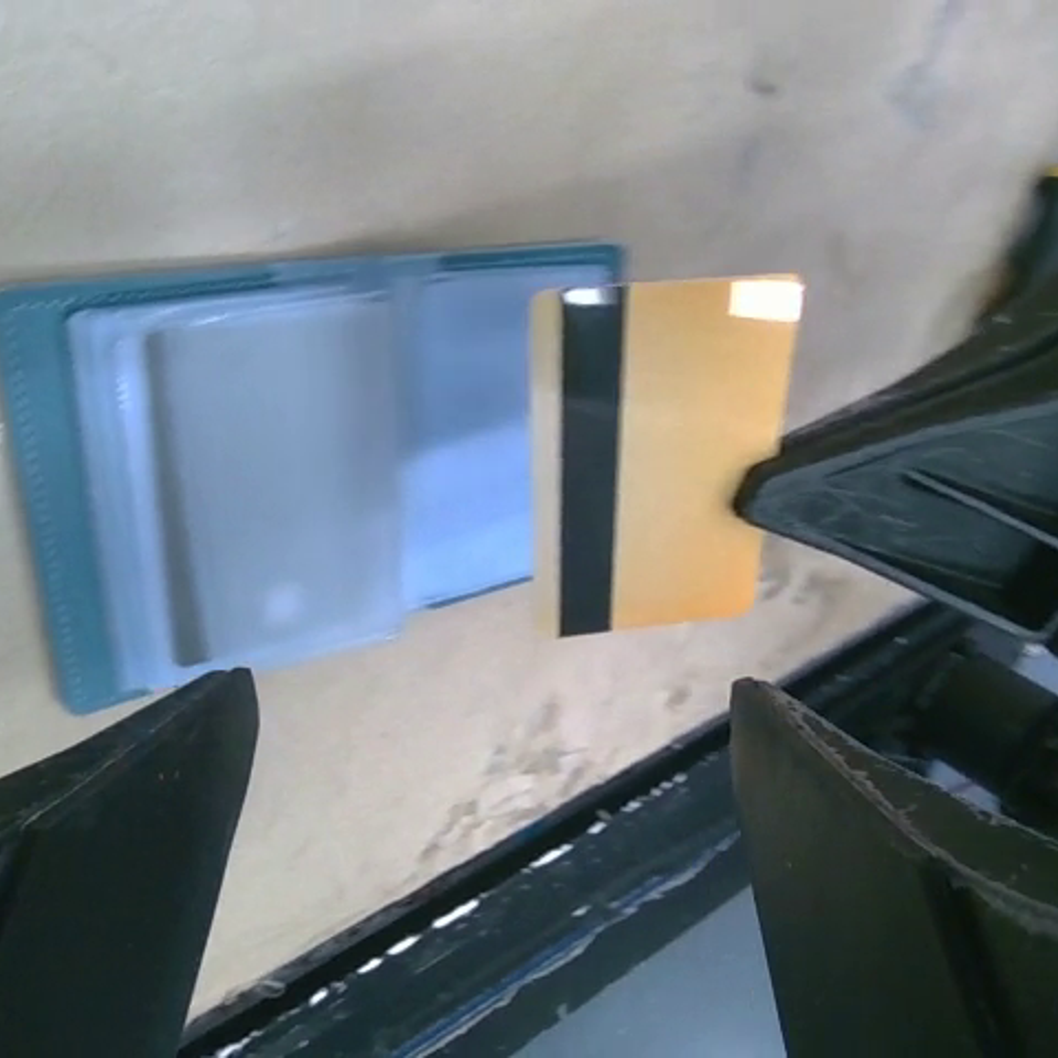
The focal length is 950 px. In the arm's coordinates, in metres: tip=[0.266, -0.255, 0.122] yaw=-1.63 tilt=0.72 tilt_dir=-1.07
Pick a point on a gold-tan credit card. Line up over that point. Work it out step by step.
Gold-tan credit card: at (657, 353)
Where the gripper would land: (244, 477)
Offset right in the image ≈ 0.062 m
Offset up in the image ≈ 0.036 m
Image right, in the arm's axes = (cos(yaw), sin(yaw)) = (cos(-1.63), sin(-1.63)) = (-0.059, -0.998)
Image up, in the arm's axes = (-sin(yaw), cos(yaw)) = (0.998, -0.059)
Move = offset right * image right + offset up * image up = 0.062 * (-0.059, -0.998) + 0.036 * (0.998, -0.059) = (0.032, -0.064) m
Target = tip + move = (0.266, -0.255) + (0.032, -0.064) = (0.298, -0.319) m
Distance to move = sqrt(0.032^2 + (-0.064)^2) = 0.072 m
Lined up already (within 0.02 m)? 0.072 >= 0.02, so no
